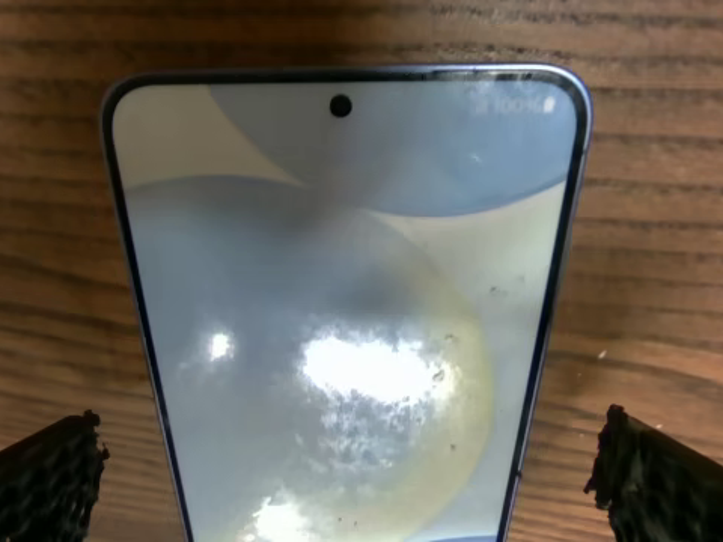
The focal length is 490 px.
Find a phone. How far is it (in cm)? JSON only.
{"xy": [347, 197], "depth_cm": 8.1}
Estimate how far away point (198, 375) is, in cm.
9.6
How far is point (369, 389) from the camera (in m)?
0.097
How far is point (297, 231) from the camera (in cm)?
8.4
